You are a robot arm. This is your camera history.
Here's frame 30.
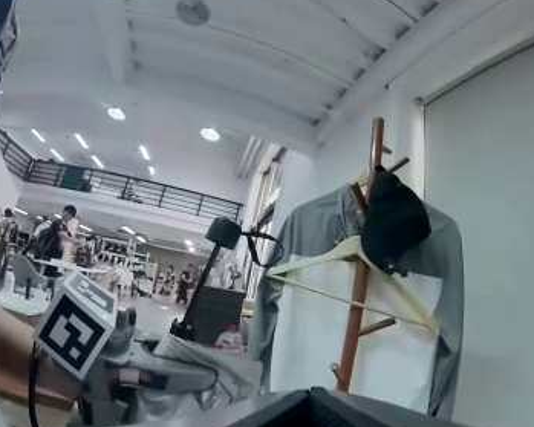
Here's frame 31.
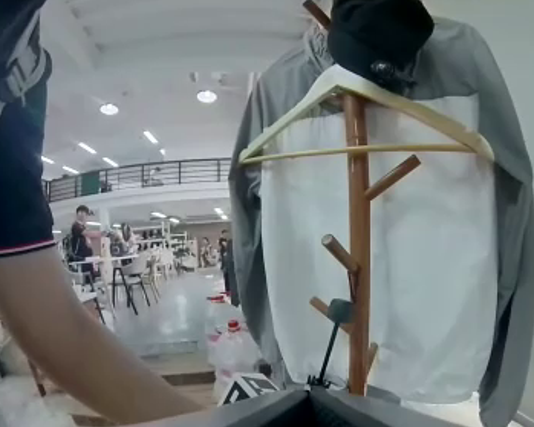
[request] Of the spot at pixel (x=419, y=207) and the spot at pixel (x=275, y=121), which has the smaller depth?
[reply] The spot at pixel (x=419, y=207)
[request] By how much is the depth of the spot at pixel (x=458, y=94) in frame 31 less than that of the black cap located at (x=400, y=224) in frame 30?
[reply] 12.9 cm
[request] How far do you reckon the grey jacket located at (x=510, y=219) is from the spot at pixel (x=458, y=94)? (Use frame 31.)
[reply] Roughly 20.4 cm
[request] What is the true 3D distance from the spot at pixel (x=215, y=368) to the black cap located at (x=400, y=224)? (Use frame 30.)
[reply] Roughly 40.1 cm
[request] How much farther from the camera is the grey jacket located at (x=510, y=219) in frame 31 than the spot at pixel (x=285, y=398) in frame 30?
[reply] 11.6 cm
